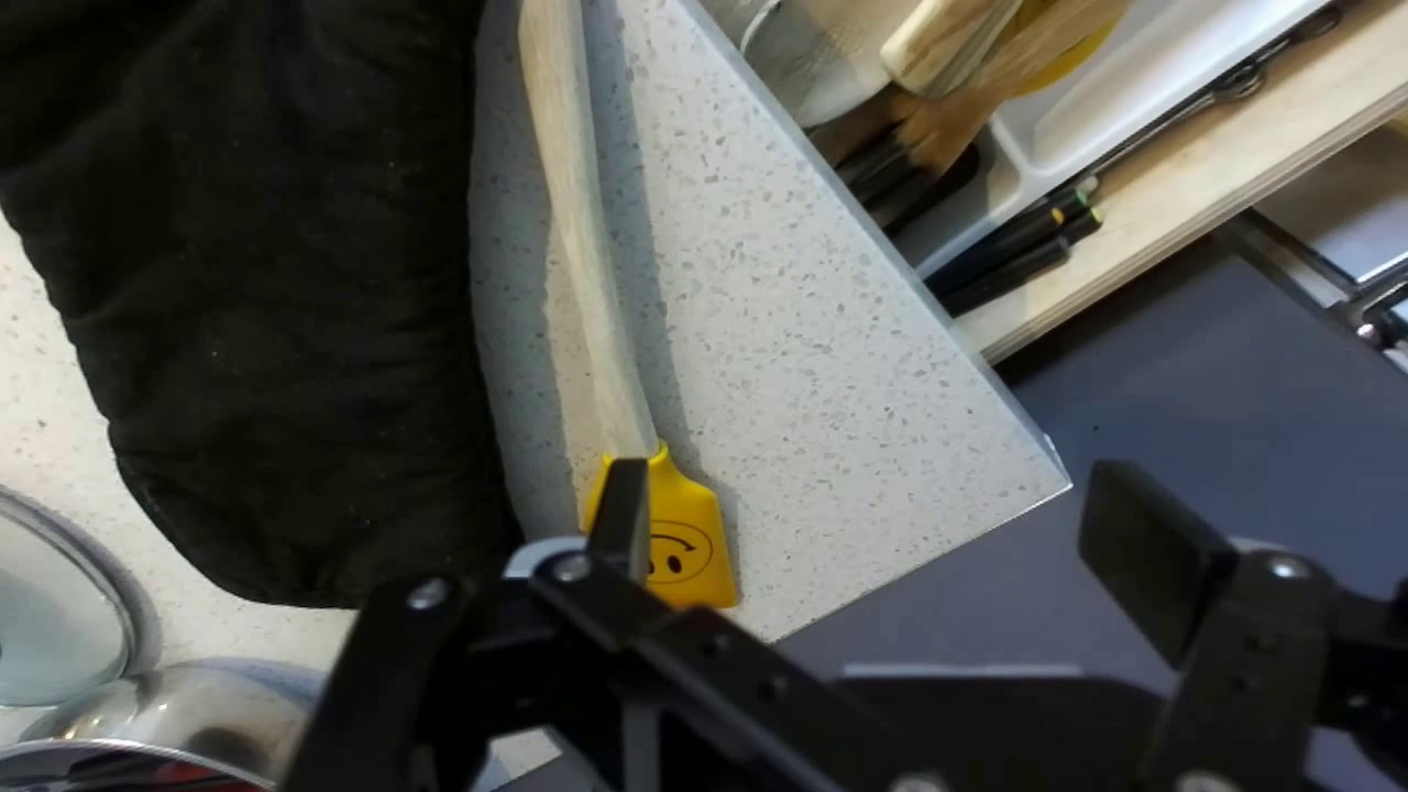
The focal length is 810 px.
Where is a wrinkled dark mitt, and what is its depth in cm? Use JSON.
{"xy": [237, 130], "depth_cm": 22.9}
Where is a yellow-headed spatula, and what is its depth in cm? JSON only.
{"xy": [691, 570], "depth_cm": 36.5}
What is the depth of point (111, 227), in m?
0.246
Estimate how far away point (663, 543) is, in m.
0.352
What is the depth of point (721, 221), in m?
0.282
